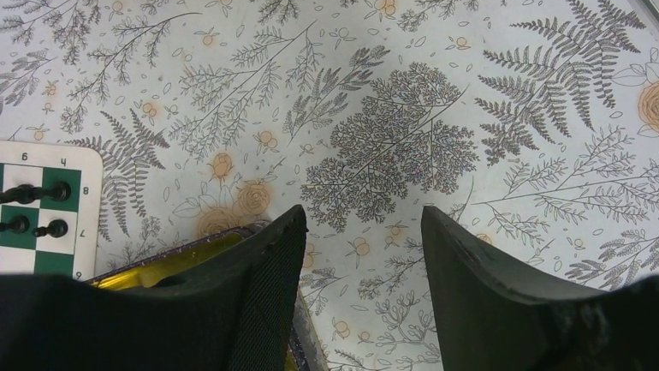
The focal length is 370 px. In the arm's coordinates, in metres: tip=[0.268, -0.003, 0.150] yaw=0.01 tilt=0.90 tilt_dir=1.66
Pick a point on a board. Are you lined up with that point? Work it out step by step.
Board: pixel (36, 164)
Spot straight below the gripper: (386, 196)
Error right in the image ≈ -0.312 m
Error up in the image ≈ 0.029 m
Image right, in the arm's axes = (cos(yaw), sin(yaw)) = (cos(0.01), sin(0.01)) = (1.000, 0.010)
Image up, in the arm's axes = (-sin(yaw), cos(yaw)) = (-0.010, 1.000)
Move = error right × image right + error up × image up = -0.312 × (1.000, 0.010) + 0.029 × (-0.010, 1.000) = (-0.312, 0.026) m
Target = tip + move = (0.268, -0.003) + (-0.312, 0.026) = (-0.044, 0.023) m
Length of the move = √((-0.312)² + 0.026²) = 0.313 m
Lined up (within 0.02 m)? 0.313 ≥ 0.02, so no
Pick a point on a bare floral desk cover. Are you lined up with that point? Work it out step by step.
Bare floral desk cover: pixel (366, 92)
Spot straight below the gripper: (386, 196)
Error right in the image ≈ -0.015 m
Error up in the image ≈ 0.083 m
Image right, in the arm's axes = (cos(yaw), sin(yaw)) = (cos(0.01), sin(0.01)) = (1.000, 0.010)
Image up, in the arm's axes = (-sin(yaw), cos(yaw)) = (-0.010, 1.000)
Move = error right × image right + error up × image up = -0.015 × (1.000, 0.010) + 0.083 × (-0.010, 1.000) = (-0.016, 0.083) m
Target = tip + move = (0.268, -0.003) + (-0.016, 0.083) = (0.252, 0.080) m
Length of the move = √((-0.016)² + 0.083²) = 0.085 m
Lined up (within 0.02 m)? 0.085 ≥ 0.02, so no
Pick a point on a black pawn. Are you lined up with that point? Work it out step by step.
Black pawn: pixel (56, 229)
Spot straight below the gripper: (386, 196)
Error right in the image ≈ -0.286 m
Error up in the image ≈ -0.027 m
Image right, in the arm's axes = (cos(yaw), sin(yaw)) = (cos(0.01), sin(0.01)) = (1.000, 0.010)
Image up, in the arm's axes = (-sin(yaw), cos(yaw)) = (-0.010, 1.000)
Move = error right × image right + error up × image up = -0.286 × (1.000, 0.010) + (-0.027) × (-0.010, 1.000) = (-0.286, -0.030) m
Target = tip + move = (0.268, -0.003) + (-0.286, -0.030) = (-0.018, -0.033) m
Length of the move = √((-0.286)² + (-0.030)²) = 0.288 m
Lined up (within 0.02 m)? 0.288 ≥ 0.02, so no
